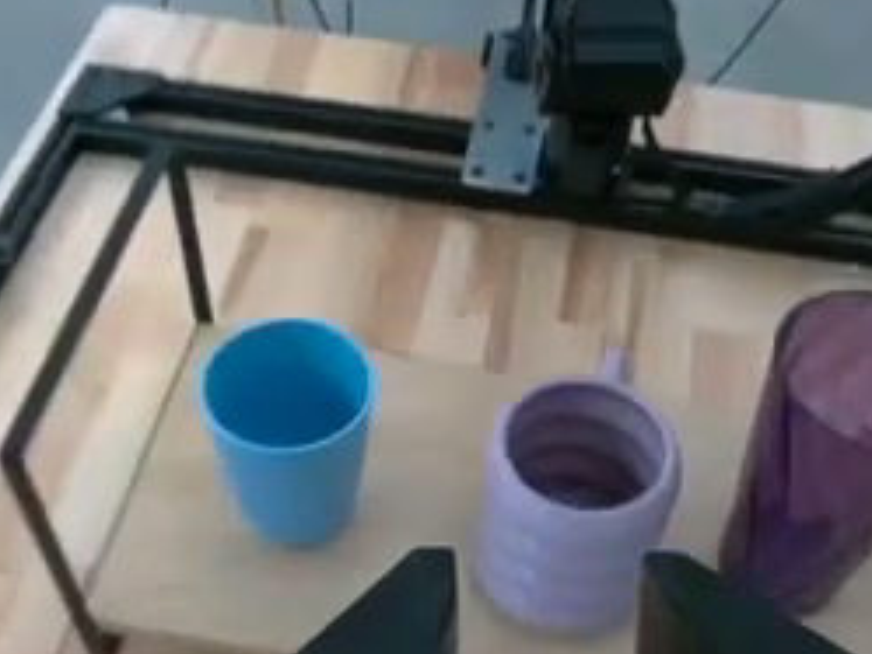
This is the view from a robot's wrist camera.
**If you measured straight from the lilac mug @ (583, 456) to the blue cup @ (285, 389) with a ruler, what would you get?
[A] 8.7 inches [B] 6.0 inches [C] 2.8 inches [D] 4.1 inches**
[B] 6.0 inches

**how wide would u say the blue cup is
[A] 7.7 inches [B] 3.1 inches [C] 4.9 inches [D] 12.0 inches**
[B] 3.1 inches

**Can you estimate how long the lilac mug is?
[A] 3.0 inches [B] 4.9 inches [C] 1.8 inches**
[B] 4.9 inches

**Work out how far the lilac mug is from the camera's viewpoint.
[A] 45.2 inches [B] 10.5 inches [C] 93.9 inches [D] 21.8 inches**
[D] 21.8 inches

**Let's figure out how wide the lilac mug is.
[A] 5.6 inches [B] 3.2 inches [C] 10.0 inches [D] 1.8 inches**
[B] 3.2 inches

**So how far away from us is the blue cup in this picture?
[A] 22.5 inches [B] 36.6 inches**
[A] 22.5 inches

